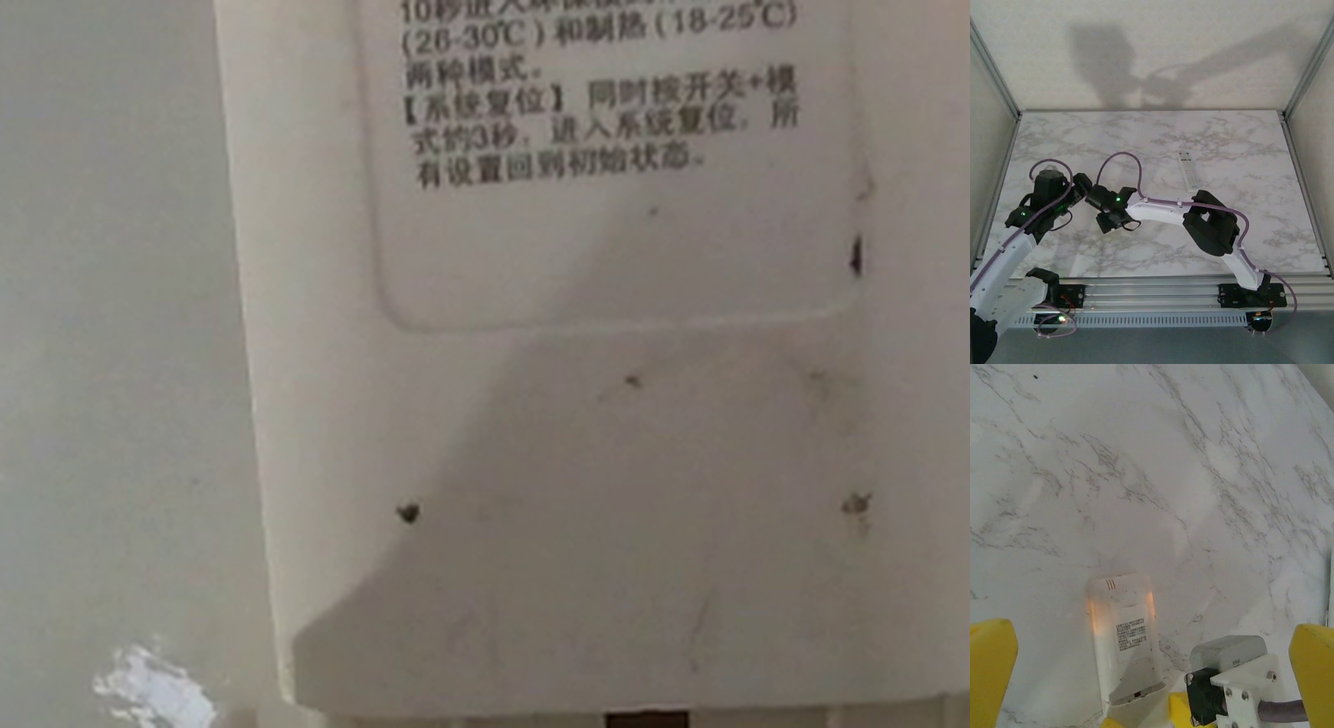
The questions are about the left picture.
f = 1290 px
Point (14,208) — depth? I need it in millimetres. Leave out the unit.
109
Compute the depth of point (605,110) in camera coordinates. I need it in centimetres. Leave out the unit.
8.3
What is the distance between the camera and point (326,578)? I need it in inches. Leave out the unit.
3.5
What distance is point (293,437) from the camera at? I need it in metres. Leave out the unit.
0.089
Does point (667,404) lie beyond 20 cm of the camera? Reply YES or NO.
NO
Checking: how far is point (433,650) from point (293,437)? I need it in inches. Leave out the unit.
0.7
